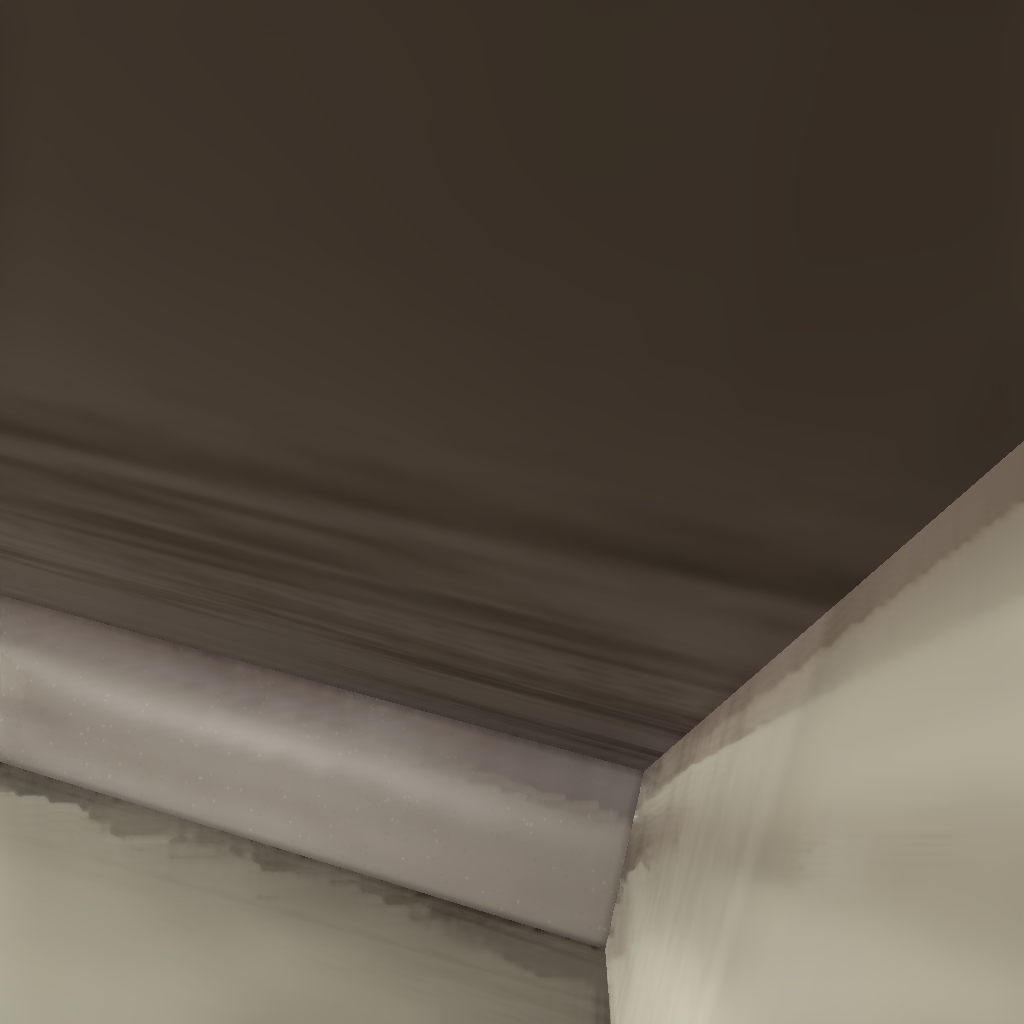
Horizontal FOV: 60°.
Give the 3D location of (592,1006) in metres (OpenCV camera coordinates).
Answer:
(0.050, 0.305, 0.547)

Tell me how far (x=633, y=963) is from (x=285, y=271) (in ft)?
1.453

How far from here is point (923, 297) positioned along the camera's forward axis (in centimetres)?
7.8

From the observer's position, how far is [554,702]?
1.567ft

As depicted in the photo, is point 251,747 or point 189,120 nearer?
point 189,120

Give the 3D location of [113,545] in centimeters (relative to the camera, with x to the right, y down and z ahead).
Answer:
(-16.3, 1.4, 36.3)

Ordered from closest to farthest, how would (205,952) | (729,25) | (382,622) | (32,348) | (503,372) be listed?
1. (729,25)
2. (503,372)
3. (32,348)
4. (382,622)
5. (205,952)

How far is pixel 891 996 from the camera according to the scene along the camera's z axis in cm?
9.8

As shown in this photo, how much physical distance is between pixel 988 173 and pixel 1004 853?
5.8 cm

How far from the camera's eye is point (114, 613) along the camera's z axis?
2.453 feet

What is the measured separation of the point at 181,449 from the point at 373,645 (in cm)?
27.2

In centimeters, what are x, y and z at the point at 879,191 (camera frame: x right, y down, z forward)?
(2.8, -2.5, 6.8)

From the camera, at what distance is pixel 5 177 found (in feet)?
0.334

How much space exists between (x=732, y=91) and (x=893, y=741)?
0.290 feet

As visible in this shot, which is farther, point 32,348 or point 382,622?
point 382,622

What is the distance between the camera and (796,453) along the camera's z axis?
114mm

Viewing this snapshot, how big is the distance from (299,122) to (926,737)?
0.096 meters

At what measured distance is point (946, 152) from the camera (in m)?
0.063

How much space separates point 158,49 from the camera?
7.5 centimetres

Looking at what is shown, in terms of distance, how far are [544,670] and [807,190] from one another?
0.314m

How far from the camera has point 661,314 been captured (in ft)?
0.302

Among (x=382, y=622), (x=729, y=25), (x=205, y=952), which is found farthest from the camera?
(x=205, y=952)

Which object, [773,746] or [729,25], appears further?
[773,746]
